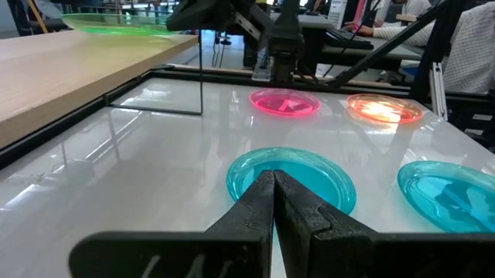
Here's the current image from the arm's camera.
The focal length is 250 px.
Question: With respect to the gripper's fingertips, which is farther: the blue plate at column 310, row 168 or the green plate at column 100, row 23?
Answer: green plate

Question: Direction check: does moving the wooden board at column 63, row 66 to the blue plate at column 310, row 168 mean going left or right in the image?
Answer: right

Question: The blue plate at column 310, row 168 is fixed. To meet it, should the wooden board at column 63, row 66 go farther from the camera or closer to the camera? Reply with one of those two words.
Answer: farther

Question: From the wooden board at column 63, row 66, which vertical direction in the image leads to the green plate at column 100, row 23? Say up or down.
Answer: up

